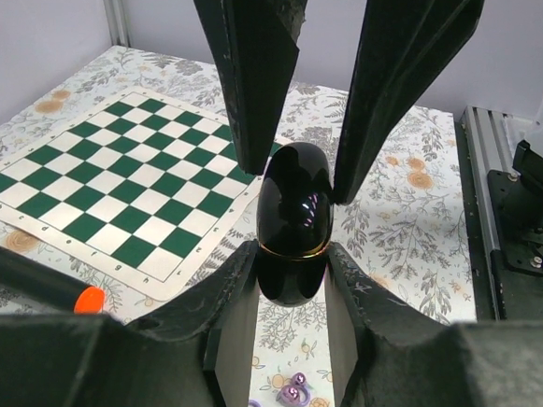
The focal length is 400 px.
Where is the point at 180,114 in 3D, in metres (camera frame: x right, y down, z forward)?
(-0.151, -0.150, 0.684)

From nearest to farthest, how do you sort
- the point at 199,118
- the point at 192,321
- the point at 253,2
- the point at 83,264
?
the point at 192,321 → the point at 253,2 → the point at 83,264 → the point at 199,118

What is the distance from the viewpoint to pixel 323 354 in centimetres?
39.7

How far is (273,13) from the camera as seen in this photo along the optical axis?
128 millimetres

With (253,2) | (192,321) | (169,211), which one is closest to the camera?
(192,321)

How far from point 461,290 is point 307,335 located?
19.5 centimetres

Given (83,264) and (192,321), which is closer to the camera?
(192,321)

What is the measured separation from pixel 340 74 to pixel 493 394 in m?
0.817

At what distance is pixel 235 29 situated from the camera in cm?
11.4

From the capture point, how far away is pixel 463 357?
3.4 centimetres

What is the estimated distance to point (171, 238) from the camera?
490 mm

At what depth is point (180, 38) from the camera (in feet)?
2.767

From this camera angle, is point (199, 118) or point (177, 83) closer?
point (199, 118)

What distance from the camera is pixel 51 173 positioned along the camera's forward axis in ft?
1.840

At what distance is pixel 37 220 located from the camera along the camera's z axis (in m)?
0.499

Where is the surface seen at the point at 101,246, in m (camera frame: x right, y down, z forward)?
(-0.195, 0.050, 0.476)

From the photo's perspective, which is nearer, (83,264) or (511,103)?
(83,264)

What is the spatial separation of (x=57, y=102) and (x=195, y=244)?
397 mm

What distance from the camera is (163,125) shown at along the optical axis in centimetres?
65.7

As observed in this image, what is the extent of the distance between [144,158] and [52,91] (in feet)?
0.833

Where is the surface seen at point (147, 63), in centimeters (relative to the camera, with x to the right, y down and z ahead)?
(-24.5, -27.8, 80.7)

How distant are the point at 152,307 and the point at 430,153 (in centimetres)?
48.9

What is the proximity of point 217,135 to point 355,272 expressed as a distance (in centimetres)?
56.3
